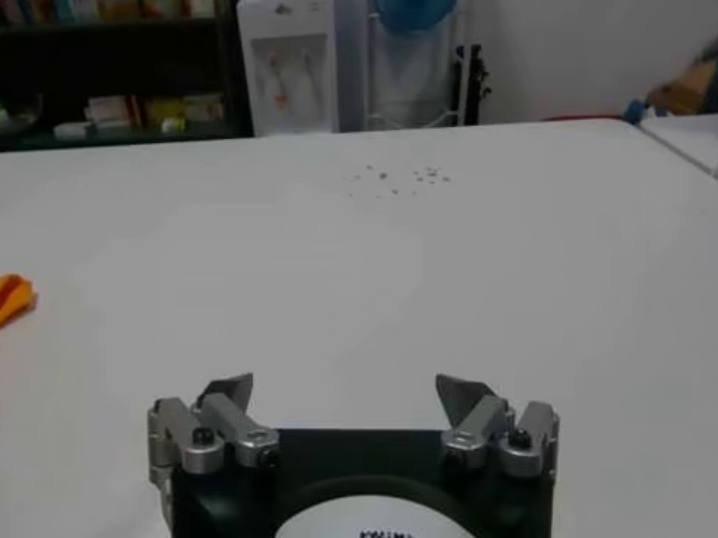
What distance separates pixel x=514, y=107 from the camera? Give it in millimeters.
2012 mm
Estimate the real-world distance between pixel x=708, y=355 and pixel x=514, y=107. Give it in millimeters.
1890 mm
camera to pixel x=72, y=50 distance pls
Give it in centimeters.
176.2 cm
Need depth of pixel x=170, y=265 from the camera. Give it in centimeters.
41.1 cm
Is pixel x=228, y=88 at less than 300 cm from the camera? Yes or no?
yes
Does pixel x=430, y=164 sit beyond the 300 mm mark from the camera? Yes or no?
yes
